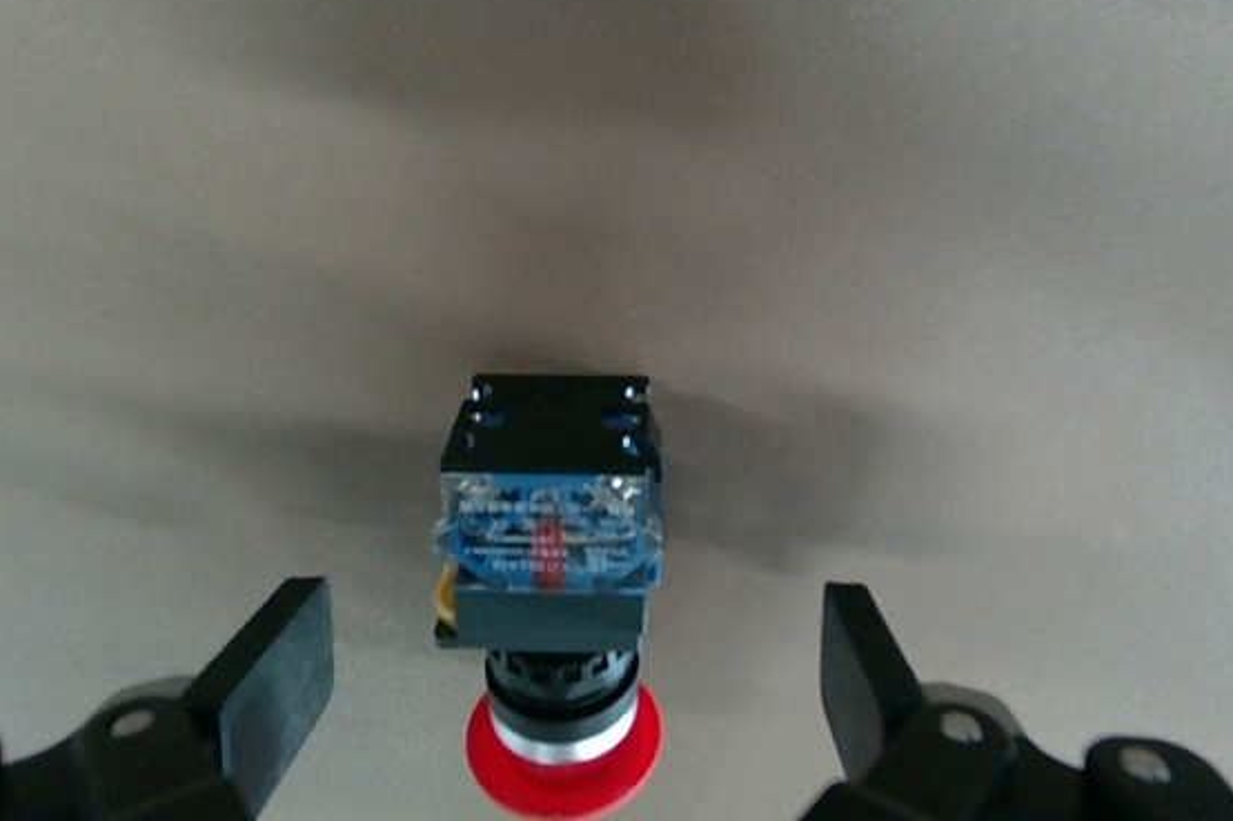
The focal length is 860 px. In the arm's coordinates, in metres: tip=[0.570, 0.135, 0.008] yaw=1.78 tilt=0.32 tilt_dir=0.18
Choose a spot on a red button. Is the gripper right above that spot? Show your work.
Red button: at (553, 624)
Spot straight below the gripper: (585, 603)
Gap right in the image ≈ -0.004 m
Gap up in the image ≈ 0.012 m (as if seen from straight overhead; perspective puts the point's pixel below the landing spot)
Image right, in the arm's axes = (cos(yaw), sin(yaw)) = (cos(1.78), sin(1.78)) = (-0.208, 0.978)
Image up, in the arm's axes = (-sin(yaw), cos(yaw)) = (-0.978, -0.208)
Move = gap right × image right + gap up × image up = -0.004 × (-0.208, 0.978) + 0.012 × (-0.978, -0.208) = (-0.011, -0.006) m
Goal = tip + move = (0.570, 0.135) + (-0.011, -0.006) = (0.559, 0.129) m
Distance to move = √((-0.011)² + (-0.006)²) = 0.013 m
Lined up (within 0.02 m)? 0.013 < 0.02, so yes
